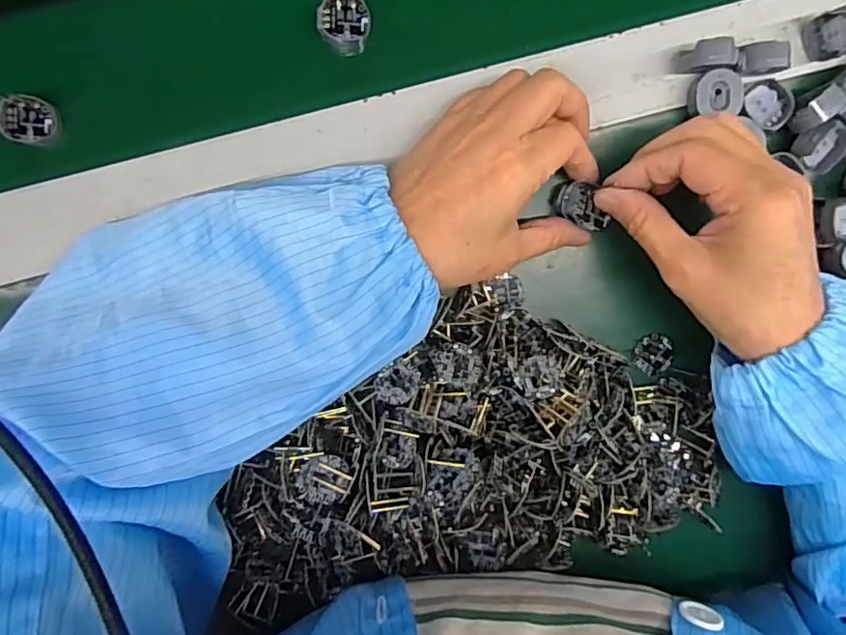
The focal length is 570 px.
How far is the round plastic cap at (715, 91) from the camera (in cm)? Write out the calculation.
Opposite edges: (688, 92), (744, 92)
Real size ≈ 3.2 cm
Size in the image = 744 - 688 = 56 px
Depth = focal length · real size / size in the image = 570 · 3.2 / 56 = 32.6 cm
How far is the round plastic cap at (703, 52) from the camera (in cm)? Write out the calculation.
Opposite edges: (676, 58), (739, 52)
Real size ≈ 3.5 cm
Size in the image = √((739 - 676)² + (58 - 52)²) = 63 px
Depth = focal length · real size / size in the image = 570 · 3.5 / 63 = 31.7 cm
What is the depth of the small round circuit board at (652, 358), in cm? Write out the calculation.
Opposite edges: (653, 333), (653, 377)
Real size ≈ 2.6 cm
Size in the image = 377 - 333 = 44 px
Depth = focal length · real size / size in the image = 570 · 2.6 / 44 = 33.7 cm
